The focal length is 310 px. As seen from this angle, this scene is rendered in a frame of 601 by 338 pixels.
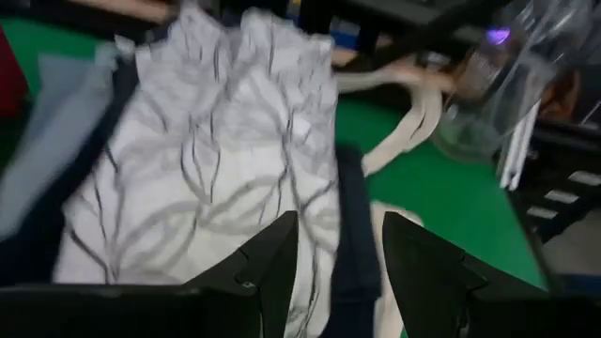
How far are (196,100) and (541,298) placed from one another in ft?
0.67

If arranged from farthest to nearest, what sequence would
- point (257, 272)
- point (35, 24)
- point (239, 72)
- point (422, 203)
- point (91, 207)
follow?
point (35, 24), point (422, 203), point (239, 72), point (91, 207), point (257, 272)

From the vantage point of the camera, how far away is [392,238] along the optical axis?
3.60 inches

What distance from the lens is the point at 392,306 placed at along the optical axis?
0.23 meters

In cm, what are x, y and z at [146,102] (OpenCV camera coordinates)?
(-10.5, -4.7, 20.3)

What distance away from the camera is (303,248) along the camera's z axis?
0.15 meters

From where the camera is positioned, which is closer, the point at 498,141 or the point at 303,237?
the point at 303,237

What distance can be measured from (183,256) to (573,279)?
1.167 ft

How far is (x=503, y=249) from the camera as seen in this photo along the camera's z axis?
29.4 centimetres

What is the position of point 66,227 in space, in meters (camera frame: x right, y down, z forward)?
(-0.115, 0.027, 0.145)

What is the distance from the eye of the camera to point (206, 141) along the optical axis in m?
0.17

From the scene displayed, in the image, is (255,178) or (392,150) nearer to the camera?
(255,178)

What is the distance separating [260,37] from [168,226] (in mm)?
195

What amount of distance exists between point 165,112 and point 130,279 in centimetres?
10.6

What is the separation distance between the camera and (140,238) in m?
0.14

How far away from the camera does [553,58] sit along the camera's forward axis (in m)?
0.31

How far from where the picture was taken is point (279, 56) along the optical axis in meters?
0.26
